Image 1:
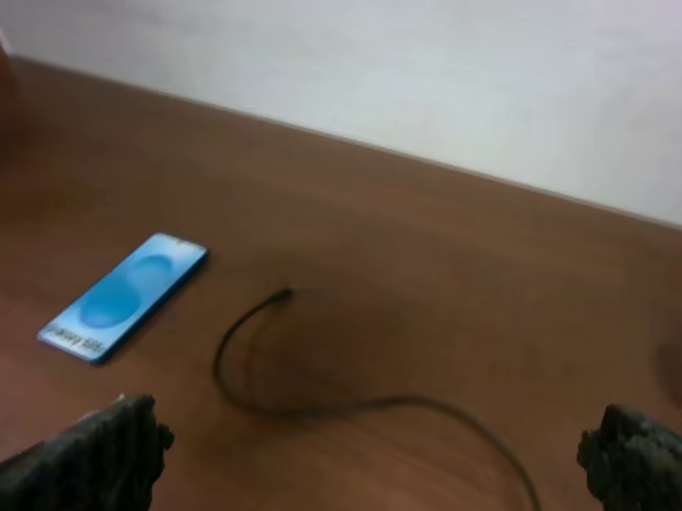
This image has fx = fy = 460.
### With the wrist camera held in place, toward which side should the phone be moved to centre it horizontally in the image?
right

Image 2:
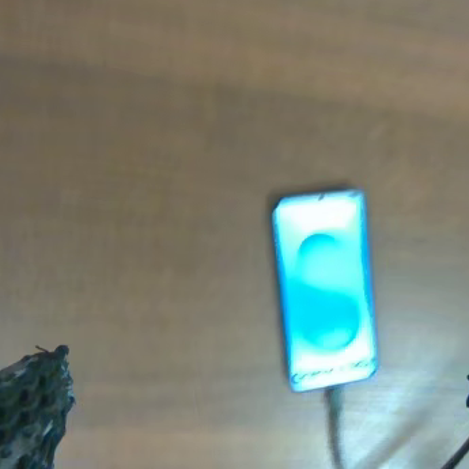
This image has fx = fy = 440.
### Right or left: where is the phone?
right

